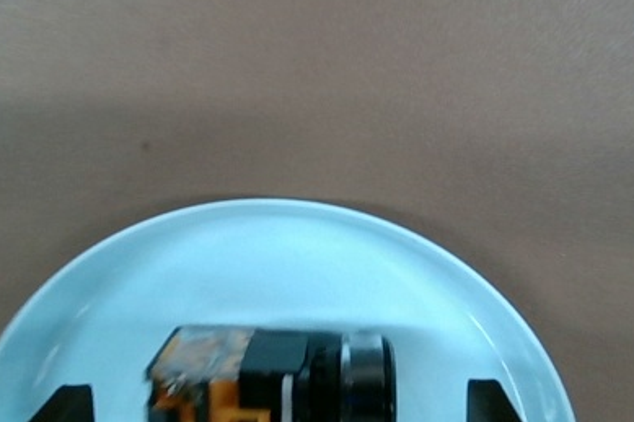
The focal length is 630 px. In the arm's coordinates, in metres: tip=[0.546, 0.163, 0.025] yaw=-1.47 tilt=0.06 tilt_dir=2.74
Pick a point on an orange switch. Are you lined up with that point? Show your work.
Orange switch: at (269, 400)
Going straight down, the gripper lands at: (285, 393)
Offset right in the image ≈ -0.004 m
Offset up in the image ≈ -0.002 m
Image right, in the arm's axes = (cos(yaw), sin(yaw)) = (cos(-1.47), sin(-1.47)) = (0.101, -0.995)
Image up, in the arm's axes = (-sin(yaw), cos(yaw)) = (0.995, 0.101)
Move = offset right × image right + offset up × image up = -0.004 × (0.101, -0.995) + (-0.002) × (0.995, 0.101) = (-0.002, 0.004) m
Target = tip + move = (0.546, 0.163) + (-0.002, 0.004) = (0.544, 0.167) m
Distance to move = √((-0.002)² + 0.004²) = 0.004 m
Lined up (within 0.02 m)? 0.004 < 0.02, so yes
